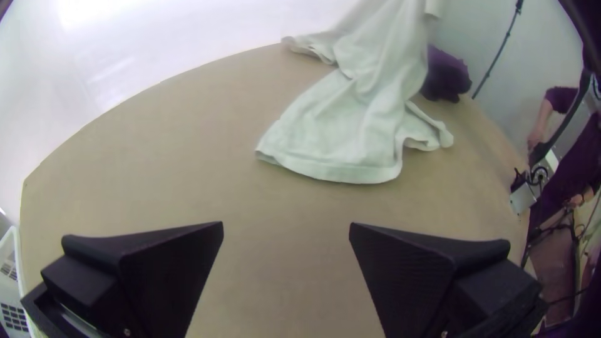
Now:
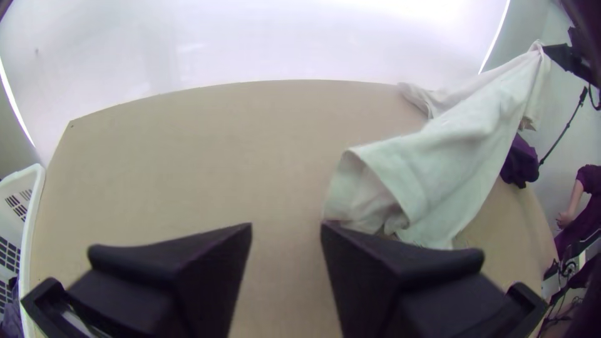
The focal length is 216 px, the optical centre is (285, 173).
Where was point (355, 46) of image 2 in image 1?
[236, 21]
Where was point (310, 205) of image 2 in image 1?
[183, 183]
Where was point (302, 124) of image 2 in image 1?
[178, 115]
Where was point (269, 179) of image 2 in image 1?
[151, 173]
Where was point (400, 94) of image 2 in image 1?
[288, 50]
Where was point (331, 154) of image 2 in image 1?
[201, 132]
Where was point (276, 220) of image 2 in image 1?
[158, 204]
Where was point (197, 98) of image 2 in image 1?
[102, 125]
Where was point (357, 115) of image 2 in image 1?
[232, 87]
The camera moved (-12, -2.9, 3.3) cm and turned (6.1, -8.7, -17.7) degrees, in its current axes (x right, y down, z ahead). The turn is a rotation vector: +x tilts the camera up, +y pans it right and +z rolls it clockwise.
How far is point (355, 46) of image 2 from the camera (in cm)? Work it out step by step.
In image 1: (236, 21)
Lens distortion: too large to triangulate
Depth ≈ 47.4 cm
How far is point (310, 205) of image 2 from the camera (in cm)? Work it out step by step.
In image 1: (183, 183)
Lens distortion: too large to triangulate
Depth ≈ 23.4 cm
